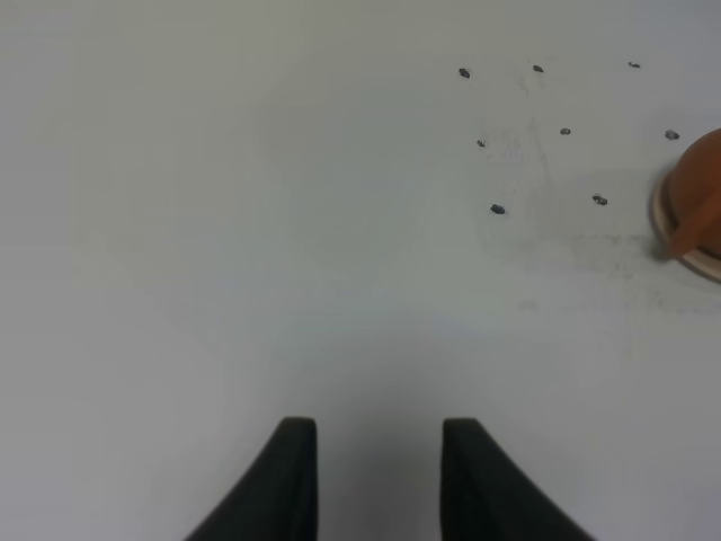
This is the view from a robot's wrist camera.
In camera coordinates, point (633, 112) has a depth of 17.1 inches.
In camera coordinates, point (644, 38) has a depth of 19.2 inches.
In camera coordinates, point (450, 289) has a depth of 13.6 inches.
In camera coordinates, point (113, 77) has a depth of 17.2 inches.
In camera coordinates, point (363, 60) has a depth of 18.0 inches.
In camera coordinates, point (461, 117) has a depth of 16.7 inches.
